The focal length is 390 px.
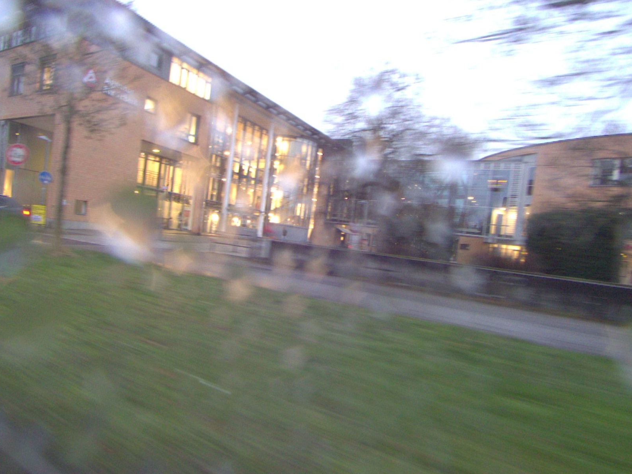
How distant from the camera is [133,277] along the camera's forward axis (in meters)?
7.89

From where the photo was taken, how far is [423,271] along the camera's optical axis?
1183 centimetres

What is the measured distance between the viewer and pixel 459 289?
11.3 metres

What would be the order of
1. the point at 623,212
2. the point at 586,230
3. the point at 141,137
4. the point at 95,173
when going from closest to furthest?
the point at 623,212, the point at 586,230, the point at 95,173, the point at 141,137

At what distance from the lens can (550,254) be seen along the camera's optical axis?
54.2ft

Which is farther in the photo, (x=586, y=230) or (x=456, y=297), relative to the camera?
(x=586, y=230)

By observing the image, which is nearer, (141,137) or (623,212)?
(623,212)

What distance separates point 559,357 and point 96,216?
2606cm

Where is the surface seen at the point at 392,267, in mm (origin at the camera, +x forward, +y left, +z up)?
(12257, -2376, -927)

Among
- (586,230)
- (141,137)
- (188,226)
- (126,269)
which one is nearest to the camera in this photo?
(126,269)

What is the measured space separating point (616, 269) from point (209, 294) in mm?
15222

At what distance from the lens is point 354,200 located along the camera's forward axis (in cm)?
1956

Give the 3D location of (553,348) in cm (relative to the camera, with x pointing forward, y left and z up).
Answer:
(585, -347, -157)

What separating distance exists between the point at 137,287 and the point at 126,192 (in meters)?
21.7

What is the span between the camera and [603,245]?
14.9 meters

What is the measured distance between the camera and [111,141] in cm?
2494

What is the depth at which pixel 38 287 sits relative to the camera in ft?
20.3

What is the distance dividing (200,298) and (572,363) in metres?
5.52

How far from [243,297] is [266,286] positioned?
5.15 feet

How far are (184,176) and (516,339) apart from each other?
4444 cm

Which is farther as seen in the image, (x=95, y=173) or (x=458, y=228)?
(x=95, y=173)

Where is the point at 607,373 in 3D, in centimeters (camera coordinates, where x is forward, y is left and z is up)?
(485, -350, -159)

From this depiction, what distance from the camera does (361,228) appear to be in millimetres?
22842
